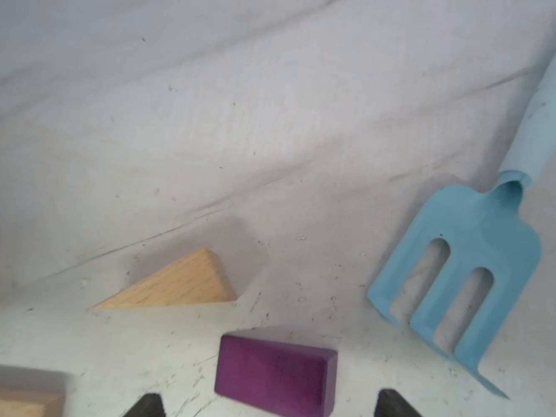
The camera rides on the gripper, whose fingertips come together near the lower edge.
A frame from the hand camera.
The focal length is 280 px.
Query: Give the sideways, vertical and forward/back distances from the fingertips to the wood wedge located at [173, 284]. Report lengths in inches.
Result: 2.0 in left, 0.2 in up and 2.4 in forward to reach the wood wedge located at [173, 284].
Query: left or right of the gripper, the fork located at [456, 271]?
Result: Going by the photo, right.
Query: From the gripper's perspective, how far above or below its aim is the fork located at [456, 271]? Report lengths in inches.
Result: I'd say 0.3 in up.
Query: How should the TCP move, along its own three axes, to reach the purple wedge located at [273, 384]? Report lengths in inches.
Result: In the gripper frame, the offset from the fingertips to the purple wedge located at [273, 384] is 0.1 in right, 1.2 in down and 1.3 in forward.
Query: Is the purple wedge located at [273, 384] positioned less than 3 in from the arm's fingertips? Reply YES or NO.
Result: YES
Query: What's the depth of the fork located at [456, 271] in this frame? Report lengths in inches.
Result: Maybe 6.1 in.
